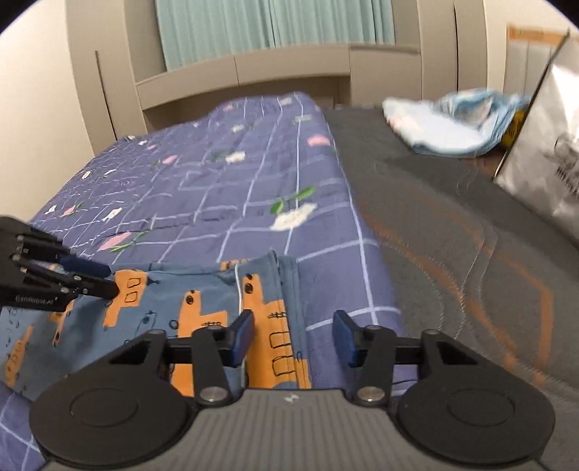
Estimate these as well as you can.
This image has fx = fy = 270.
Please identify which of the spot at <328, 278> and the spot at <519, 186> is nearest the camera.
the spot at <328, 278>
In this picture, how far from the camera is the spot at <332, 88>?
roughly 148 centimetres
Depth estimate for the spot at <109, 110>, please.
roughly 137 centimetres
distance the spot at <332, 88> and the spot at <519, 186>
roughly 148 centimetres
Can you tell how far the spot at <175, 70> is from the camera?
roughly 128 centimetres
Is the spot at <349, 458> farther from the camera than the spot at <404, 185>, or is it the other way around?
the spot at <404, 185>
